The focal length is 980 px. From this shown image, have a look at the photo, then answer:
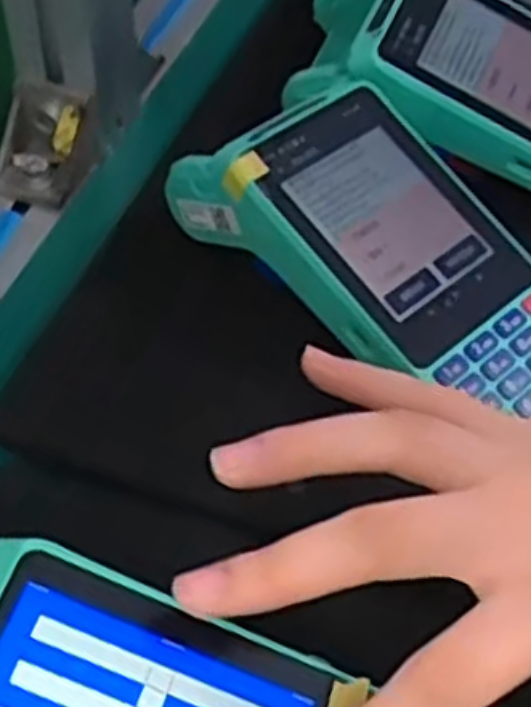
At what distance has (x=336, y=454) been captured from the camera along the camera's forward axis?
244 millimetres

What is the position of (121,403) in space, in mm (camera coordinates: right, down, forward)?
(-54, 18, 367)

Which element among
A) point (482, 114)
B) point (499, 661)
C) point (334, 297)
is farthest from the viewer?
point (482, 114)

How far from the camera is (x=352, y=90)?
381mm

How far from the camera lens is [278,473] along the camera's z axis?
24.4 centimetres

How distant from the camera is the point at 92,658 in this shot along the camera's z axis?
24.5cm

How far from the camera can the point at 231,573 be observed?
0.766 ft

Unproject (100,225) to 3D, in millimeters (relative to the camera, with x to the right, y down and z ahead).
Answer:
(-77, -60, 454)

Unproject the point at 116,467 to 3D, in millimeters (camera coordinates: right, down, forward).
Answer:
(-52, 40, 346)

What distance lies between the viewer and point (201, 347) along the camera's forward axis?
0.380 m

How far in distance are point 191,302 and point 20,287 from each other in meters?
0.073

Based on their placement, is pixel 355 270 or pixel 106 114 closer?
pixel 355 270

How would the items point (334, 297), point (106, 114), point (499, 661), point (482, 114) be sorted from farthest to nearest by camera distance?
point (106, 114) → point (482, 114) → point (334, 297) → point (499, 661)

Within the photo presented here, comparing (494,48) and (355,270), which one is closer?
(355,270)

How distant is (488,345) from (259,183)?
3.94 inches

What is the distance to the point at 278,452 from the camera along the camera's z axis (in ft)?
0.803

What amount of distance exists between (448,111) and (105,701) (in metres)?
0.268

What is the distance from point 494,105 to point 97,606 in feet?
0.873

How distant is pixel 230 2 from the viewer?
0.527 metres

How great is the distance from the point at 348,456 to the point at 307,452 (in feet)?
0.034

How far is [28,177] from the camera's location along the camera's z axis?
1.435 feet

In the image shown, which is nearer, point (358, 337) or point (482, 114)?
point (358, 337)

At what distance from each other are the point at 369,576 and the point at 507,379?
129 mm
